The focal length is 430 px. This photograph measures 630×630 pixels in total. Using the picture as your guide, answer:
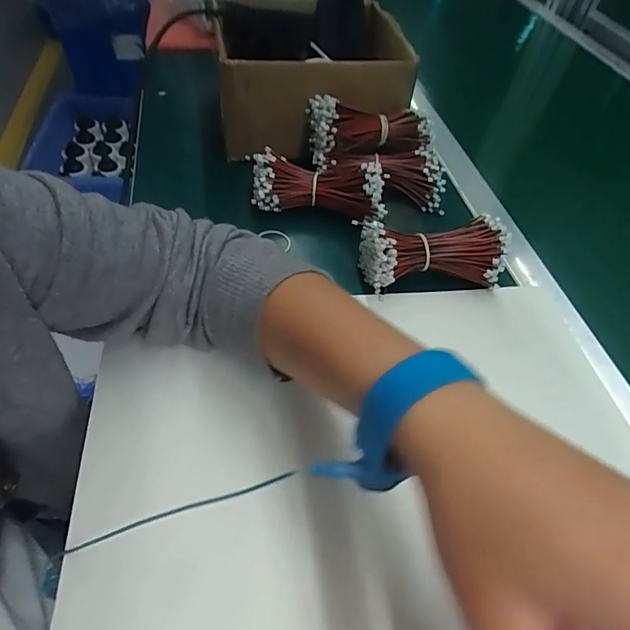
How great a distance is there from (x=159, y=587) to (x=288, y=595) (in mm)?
75

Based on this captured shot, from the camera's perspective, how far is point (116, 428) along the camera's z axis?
0.284 metres

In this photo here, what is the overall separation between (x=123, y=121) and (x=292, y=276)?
139.8 centimetres

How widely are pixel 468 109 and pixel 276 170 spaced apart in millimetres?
740

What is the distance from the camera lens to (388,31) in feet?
1.713

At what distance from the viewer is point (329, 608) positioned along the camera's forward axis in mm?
245

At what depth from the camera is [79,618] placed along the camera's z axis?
23.3 cm

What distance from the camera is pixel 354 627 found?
237 mm

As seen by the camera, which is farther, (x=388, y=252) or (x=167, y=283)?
(x=388, y=252)

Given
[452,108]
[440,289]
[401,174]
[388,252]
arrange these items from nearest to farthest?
[388,252] < [440,289] < [401,174] < [452,108]

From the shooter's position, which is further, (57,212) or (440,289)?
(440,289)

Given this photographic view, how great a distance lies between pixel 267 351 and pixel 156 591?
0.151 meters

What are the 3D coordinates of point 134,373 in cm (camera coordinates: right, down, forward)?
(-12.7, 4.1, 30.4)

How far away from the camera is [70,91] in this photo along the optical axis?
141.0 cm

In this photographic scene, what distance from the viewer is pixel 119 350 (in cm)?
31.0

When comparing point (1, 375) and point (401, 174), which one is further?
point (401, 174)

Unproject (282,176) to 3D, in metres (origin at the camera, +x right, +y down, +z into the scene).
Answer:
(-0.031, -0.131, 0.407)

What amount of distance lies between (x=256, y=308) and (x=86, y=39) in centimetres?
146.2

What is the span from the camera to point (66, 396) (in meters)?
0.270

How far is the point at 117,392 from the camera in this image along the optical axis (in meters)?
0.296

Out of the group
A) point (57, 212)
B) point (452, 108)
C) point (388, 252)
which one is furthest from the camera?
point (452, 108)

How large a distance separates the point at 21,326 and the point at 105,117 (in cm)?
143.0

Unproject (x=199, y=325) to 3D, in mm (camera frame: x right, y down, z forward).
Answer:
(-77, 7, 286)
